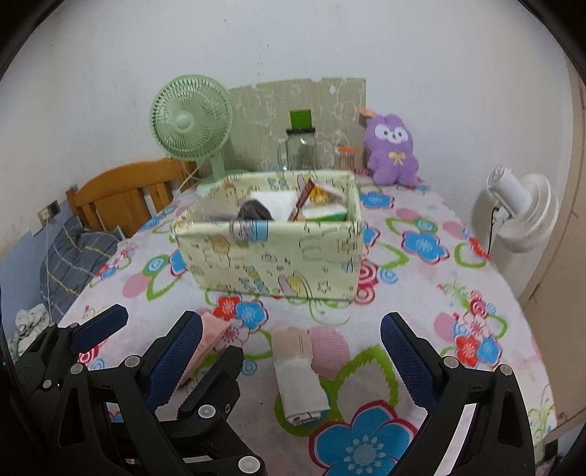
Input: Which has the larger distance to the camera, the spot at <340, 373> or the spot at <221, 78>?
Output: spot at <221, 78>
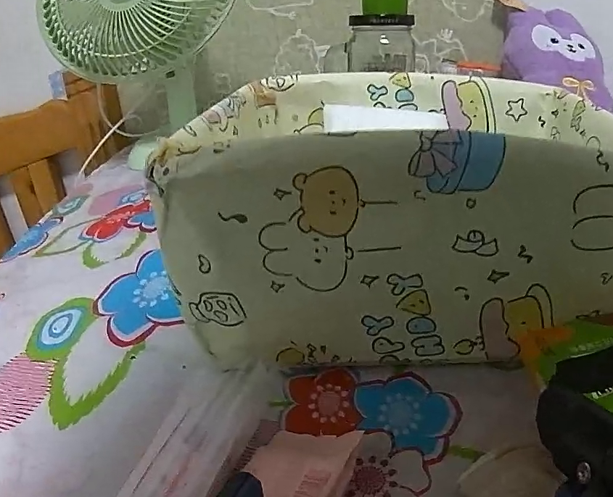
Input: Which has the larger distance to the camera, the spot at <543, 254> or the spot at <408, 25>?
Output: spot at <408, 25>
